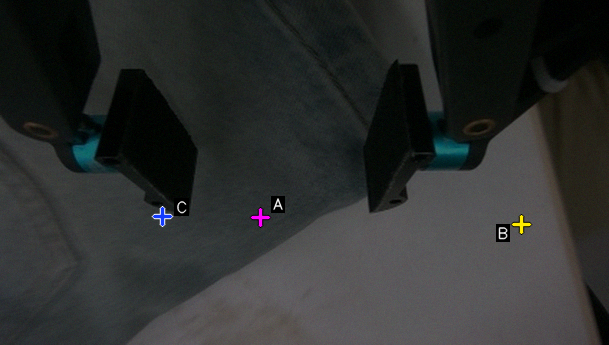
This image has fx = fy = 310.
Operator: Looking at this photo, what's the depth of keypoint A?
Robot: Roughly 11.0 centimetres from the viewpoint.
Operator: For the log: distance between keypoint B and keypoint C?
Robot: Looks like 16.1 centimetres.
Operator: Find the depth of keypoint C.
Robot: It's roughly 12.8 centimetres from the lens.
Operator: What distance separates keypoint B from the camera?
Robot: Maybe 14.6 centimetres.
